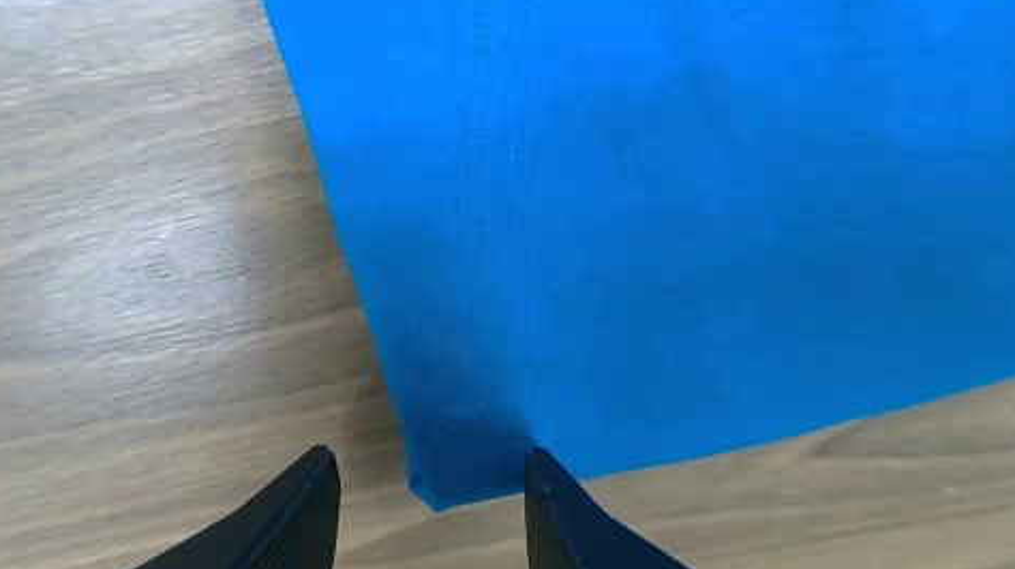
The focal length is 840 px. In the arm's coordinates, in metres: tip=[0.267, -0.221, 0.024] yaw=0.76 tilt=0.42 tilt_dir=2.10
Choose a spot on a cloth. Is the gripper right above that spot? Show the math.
Cloth: at (724, 146)
Where the gripper would land: (423, 448)
Offset right in the image ≈ 0.049 m
Offset up in the image ≈ 0.054 m
Image right, in the arm's axes = (cos(yaw), sin(yaw)) = (cos(0.76), sin(0.76)) = (0.725, 0.689)
Image up, in the arm's axes = (-sin(yaw), cos(yaw)) = (-0.689, 0.725)
Move = offset right · image right + offset up · image up = 0.049 · (0.725, 0.689) + 0.054 · (-0.689, 0.725) = (-0.002, 0.073) m
New position = tip + move = (0.267, -0.221) + (-0.002, 0.073) = (0.265, -0.148) m
Distance to move = √((-0.002)² + 0.073²) = 0.073 m
Lined up (within 0.02 m)? 0.073 ≥ 0.02, so no
